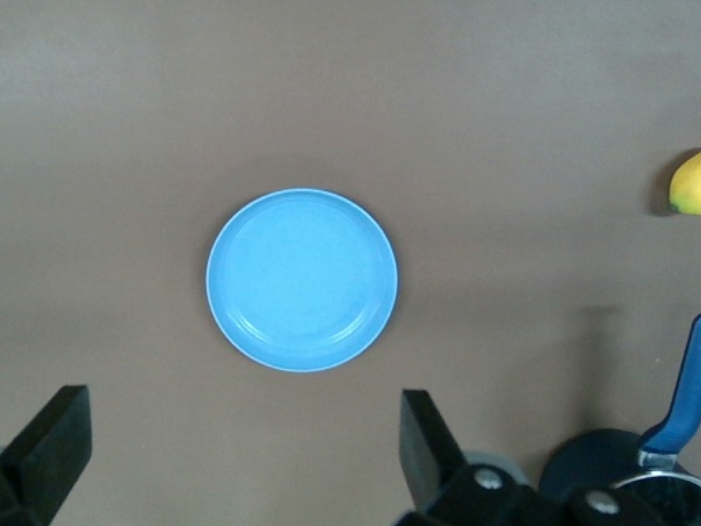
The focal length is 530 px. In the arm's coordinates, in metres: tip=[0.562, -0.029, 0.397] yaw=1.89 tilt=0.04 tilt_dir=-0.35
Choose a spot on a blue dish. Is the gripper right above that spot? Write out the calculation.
Blue dish: pixel (301, 280)
Where the gripper would land: (279, 213)
Error right in the image: about 0.023 m
Error up in the image: about -0.074 m
Image right, in the arm's axes = (cos(yaw), sin(yaw)) = (cos(1.89), sin(1.89)) = (-0.314, 0.949)
Image up, in the arm's axes = (-sin(yaw), cos(yaw)) = (-0.949, -0.314)
Move = error right * image right + error up * image up = 0.023 * (-0.314, 0.949) + (-0.074) * (-0.949, -0.314) = (0.063, 0.045) m
Target = tip + move = (0.562, -0.029) + (0.063, 0.045) = (0.625, 0.016) m
Distance to move = sqrt(0.063^2 + 0.045^2) = 0.077 m
Lined up (within 0.02 m)? 0.077 >= 0.02, so no
